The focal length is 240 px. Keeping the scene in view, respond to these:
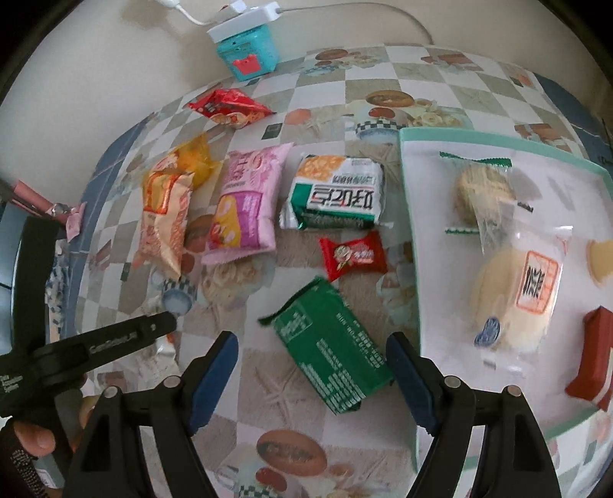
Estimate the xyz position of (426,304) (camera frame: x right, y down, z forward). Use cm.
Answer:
(7.2, 2.2, 13.3)

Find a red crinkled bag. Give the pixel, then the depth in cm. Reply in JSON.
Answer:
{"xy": [226, 108], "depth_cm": 19.1}

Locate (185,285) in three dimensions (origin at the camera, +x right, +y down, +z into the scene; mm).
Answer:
(-113, 14, 191)

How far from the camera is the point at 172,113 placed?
0.33 meters

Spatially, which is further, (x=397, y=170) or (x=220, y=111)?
(x=220, y=111)

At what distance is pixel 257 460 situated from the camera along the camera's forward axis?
0.429ft

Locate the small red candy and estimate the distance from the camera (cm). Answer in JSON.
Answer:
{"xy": [353, 254], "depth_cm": 14.3}

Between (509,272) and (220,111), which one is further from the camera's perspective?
(220,111)

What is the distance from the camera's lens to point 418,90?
0.19 m

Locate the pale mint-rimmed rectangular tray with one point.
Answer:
(498, 138)

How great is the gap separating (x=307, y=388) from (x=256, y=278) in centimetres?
8.7

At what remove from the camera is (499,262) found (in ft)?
0.32

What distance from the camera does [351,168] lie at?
0.491 ft

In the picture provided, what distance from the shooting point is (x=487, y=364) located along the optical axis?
11.1 cm

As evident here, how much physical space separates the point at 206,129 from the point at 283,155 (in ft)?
0.61

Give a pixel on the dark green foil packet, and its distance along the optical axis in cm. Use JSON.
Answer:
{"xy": [333, 344], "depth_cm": 11.2}

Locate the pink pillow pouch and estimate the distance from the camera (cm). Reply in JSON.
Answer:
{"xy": [245, 202], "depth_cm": 15.3}

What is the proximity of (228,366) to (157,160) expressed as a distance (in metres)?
0.35

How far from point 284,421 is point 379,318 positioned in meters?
0.10

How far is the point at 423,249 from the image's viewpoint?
0.14 metres

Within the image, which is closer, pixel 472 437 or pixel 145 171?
pixel 472 437

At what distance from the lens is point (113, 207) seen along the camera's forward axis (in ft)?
0.95

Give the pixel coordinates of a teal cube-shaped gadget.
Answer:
(249, 49)
